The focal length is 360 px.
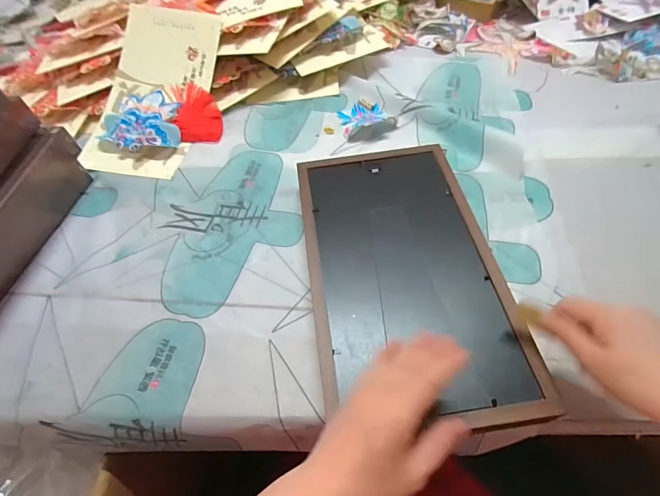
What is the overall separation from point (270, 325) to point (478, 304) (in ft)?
0.734

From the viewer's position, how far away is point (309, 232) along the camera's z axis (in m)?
0.425

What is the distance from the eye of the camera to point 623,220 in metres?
0.458

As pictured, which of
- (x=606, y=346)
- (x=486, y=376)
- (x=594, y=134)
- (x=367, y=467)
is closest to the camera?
(x=367, y=467)

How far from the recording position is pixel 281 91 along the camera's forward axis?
0.678 metres

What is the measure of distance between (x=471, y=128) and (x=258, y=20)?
419mm

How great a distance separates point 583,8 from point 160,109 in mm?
905

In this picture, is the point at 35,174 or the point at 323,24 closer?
the point at 35,174

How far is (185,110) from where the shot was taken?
0.621m

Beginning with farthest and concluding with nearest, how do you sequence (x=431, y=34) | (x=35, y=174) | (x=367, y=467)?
(x=431, y=34), (x=35, y=174), (x=367, y=467)

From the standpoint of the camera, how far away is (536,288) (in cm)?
41.3

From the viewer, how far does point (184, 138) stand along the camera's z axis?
1.983 ft

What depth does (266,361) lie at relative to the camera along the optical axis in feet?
1.261

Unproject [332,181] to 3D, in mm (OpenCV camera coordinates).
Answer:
(4, -87, 472)

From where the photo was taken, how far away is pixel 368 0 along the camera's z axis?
76.8 cm

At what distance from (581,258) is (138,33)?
79.1 cm

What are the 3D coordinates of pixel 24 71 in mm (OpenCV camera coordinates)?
(-614, -354, 724)

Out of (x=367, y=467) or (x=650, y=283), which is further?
(x=650, y=283)

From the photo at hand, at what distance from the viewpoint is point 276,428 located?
35.5cm

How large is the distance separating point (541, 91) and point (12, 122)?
0.819 metres

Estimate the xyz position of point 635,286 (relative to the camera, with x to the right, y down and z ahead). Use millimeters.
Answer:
(339, 43, 400)

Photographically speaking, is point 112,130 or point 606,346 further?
point 112,130

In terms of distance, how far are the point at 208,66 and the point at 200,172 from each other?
0.713 feet
